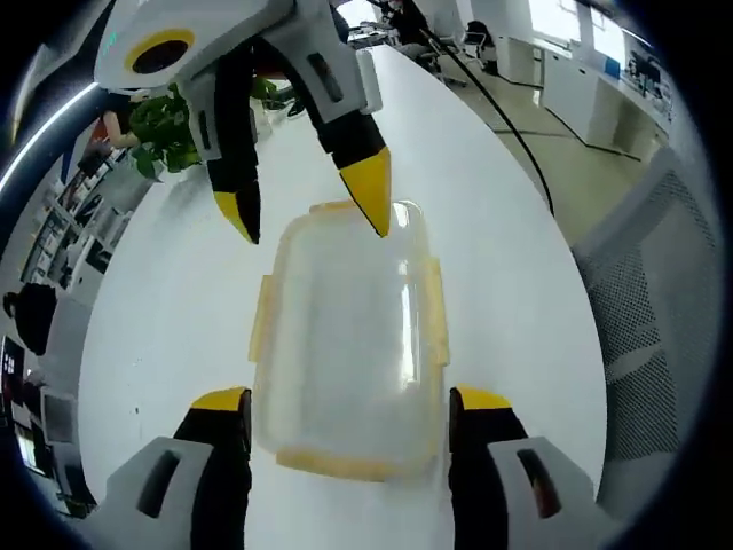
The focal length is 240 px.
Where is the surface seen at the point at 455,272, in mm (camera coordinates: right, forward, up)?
(84, 206, 5)

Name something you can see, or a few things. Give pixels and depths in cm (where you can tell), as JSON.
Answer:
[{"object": "white table", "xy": [503, 229], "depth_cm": 21.2}, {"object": "potted plant", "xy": [165, 127]}]

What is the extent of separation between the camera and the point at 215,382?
0.699ft

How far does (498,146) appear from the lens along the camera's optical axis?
0.900 feet

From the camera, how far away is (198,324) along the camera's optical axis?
0.26 metres

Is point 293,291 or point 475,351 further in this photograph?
point 293,291

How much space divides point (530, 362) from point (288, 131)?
1.924ft

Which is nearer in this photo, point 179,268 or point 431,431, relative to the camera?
point 431,431

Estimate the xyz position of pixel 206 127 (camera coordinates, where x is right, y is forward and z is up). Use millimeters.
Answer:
(-94, 104, 91)

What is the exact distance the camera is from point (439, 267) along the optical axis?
0.21 metres

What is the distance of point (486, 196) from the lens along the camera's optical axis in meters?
0.24

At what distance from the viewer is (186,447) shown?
1.86 inches

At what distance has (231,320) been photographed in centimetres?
24.5

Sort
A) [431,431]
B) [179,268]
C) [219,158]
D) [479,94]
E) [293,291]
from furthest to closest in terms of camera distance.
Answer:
[479,94] > [179,268] > [293,291] > [431,431] > [219,158]

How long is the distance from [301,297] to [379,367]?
0.338ft

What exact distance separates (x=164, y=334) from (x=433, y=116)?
0.57m

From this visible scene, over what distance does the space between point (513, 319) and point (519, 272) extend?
0.05 m

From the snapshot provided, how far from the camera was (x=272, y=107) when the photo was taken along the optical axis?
19.23 inches
